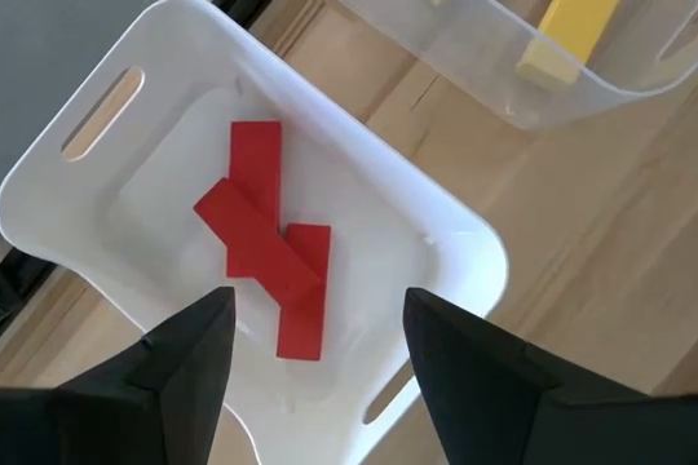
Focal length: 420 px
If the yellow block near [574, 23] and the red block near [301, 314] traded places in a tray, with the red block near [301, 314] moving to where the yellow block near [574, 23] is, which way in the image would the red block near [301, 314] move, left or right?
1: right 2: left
1: right
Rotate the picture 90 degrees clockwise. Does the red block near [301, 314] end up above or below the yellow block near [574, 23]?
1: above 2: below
1: above
